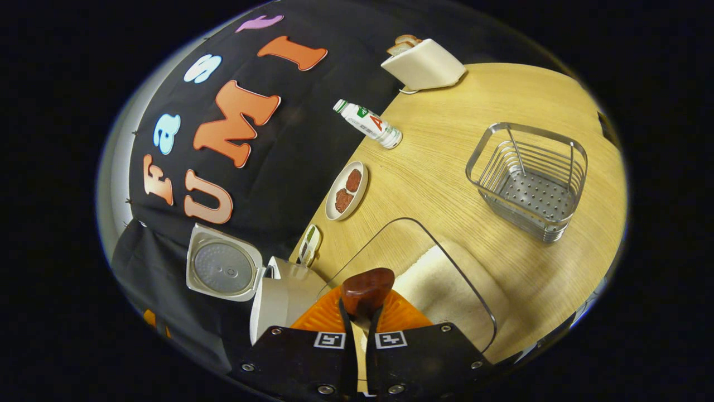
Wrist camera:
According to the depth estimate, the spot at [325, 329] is 70 mm from the camera.
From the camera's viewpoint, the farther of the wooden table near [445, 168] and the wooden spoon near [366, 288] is the wooden table.
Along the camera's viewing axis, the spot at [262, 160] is 609 mm out.
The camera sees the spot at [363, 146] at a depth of 582 mm.
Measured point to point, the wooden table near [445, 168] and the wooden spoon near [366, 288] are 243 mm apart.
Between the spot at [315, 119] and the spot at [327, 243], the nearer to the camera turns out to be the spot at [327, 243].
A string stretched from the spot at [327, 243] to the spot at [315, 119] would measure 507 mm.
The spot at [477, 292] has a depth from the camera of 129 mm.
